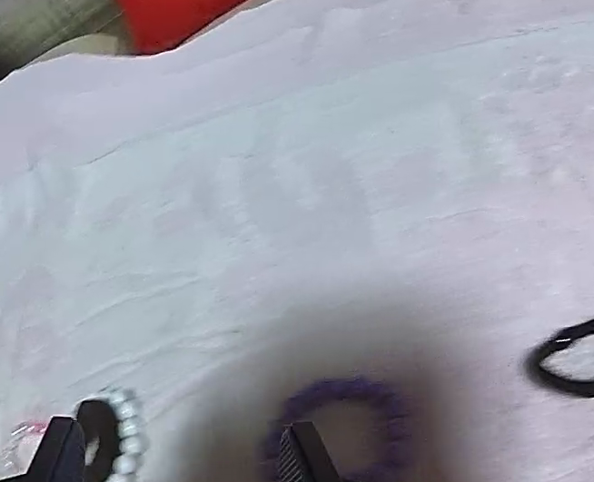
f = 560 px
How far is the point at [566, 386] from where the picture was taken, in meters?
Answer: 0.182
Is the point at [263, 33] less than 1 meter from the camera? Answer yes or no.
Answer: Yes
